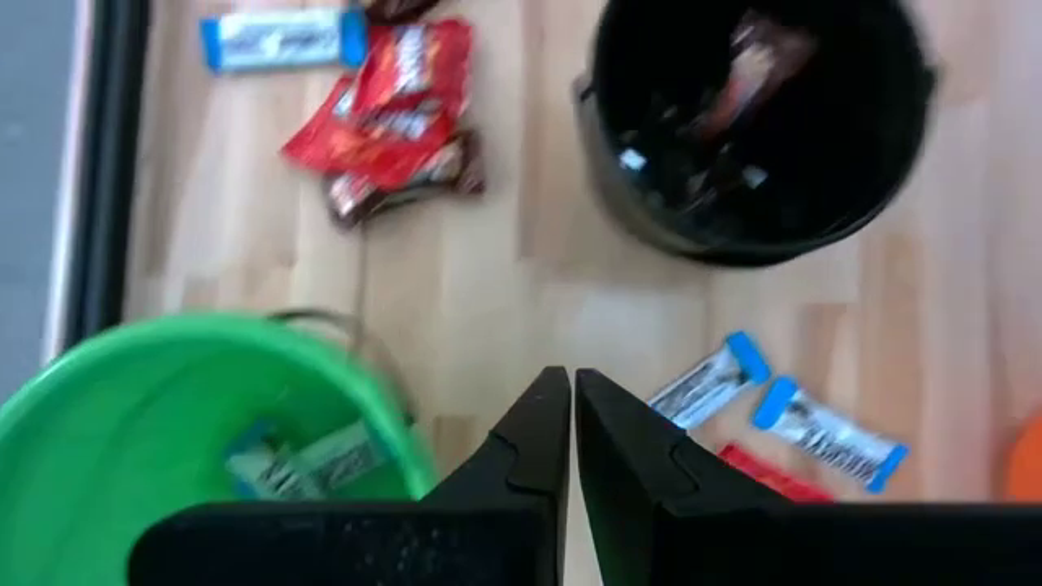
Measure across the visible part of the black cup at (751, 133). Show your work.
Actual size ≈ 14.5 cm
Endpoints: (582, 133), (922, 133)
Apparent size = 922 - 582 = 340 px
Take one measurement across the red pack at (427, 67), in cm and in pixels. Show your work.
Actual size ≈ 6.1 cm
Endpoints: (365, 65), (469, 70)
Apparent size = sqrt((469 - 365)^2 + (70 - 65)^2) = 104 px
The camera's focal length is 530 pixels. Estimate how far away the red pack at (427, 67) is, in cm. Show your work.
Depth = focal length * actual size / apparent size = 530 * 6.1 / 104 = 31.1 cm
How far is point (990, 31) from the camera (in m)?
0.349
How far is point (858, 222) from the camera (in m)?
0.215
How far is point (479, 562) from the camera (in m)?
0.036
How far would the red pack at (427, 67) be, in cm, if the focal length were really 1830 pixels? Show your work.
Depth = focal length * actual size / apparent size = 1830 * 6.1 / 104 = 107.3 cm
